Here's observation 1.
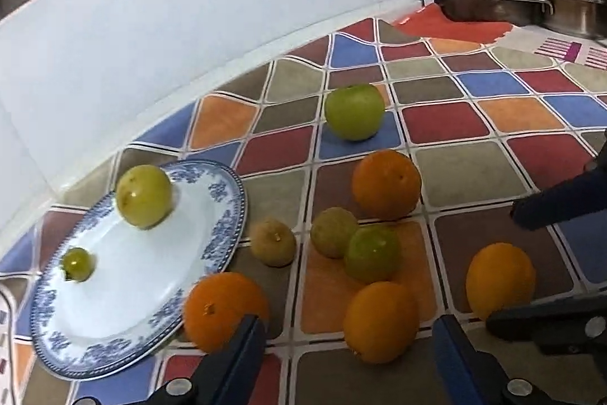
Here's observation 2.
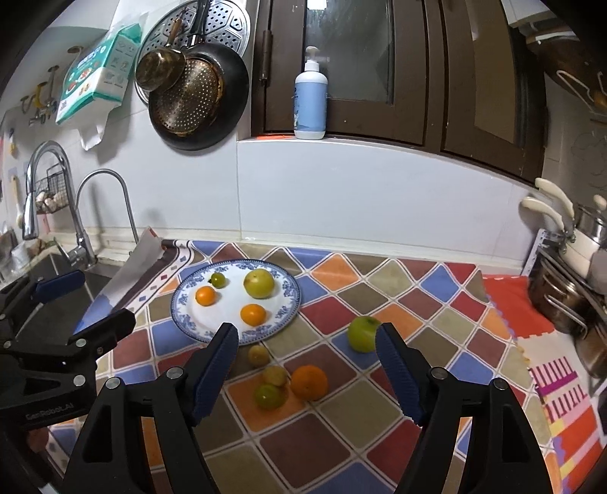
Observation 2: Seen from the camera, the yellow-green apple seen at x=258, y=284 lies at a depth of 35 cm.
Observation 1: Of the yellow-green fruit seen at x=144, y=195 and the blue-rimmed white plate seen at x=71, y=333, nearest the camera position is the blue-rimmed white plate.
